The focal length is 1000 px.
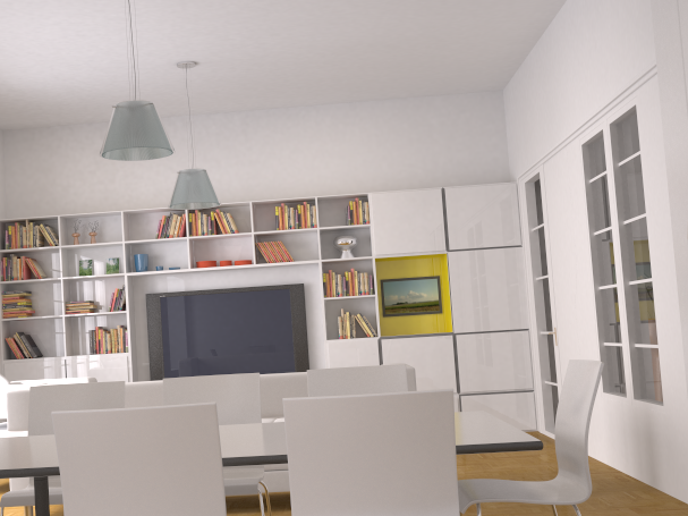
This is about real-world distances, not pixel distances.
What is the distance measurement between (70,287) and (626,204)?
5991 mm

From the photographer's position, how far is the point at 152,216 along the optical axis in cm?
1051

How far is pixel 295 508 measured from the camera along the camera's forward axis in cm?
286

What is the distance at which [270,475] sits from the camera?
6.27 m

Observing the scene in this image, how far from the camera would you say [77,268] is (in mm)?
10461

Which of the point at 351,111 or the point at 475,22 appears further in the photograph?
the point at 351,111

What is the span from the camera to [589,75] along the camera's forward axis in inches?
289

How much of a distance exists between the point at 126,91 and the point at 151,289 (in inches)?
85.7

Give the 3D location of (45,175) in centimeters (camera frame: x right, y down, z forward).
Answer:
(-321, -89, 1061)

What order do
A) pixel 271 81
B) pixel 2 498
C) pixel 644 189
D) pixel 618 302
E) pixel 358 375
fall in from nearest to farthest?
pixel 2 498 < pixel 358 375 < pixel 644 189 < pixel 618 302 < pixel 271 81

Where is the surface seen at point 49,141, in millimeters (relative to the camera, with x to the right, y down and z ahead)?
(-3184, -1265, 10642)

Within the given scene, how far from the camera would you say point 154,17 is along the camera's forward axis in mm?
7362

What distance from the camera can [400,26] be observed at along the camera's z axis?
26.7 ft

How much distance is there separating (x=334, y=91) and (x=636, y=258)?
4292 millimetres

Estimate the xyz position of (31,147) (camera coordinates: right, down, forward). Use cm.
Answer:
(-338, -119, 1064)

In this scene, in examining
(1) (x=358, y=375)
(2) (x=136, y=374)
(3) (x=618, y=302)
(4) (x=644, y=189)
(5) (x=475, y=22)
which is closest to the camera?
(1) (x=358, y=375)

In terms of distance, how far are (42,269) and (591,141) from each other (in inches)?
230

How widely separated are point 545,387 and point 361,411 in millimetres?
7266

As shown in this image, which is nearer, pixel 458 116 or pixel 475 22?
pixel 475 22

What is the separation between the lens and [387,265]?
34.4 ft

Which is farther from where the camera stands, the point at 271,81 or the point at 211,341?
the point at 211,341

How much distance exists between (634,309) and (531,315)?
3147 mm

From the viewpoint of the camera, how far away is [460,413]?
4.34 metres
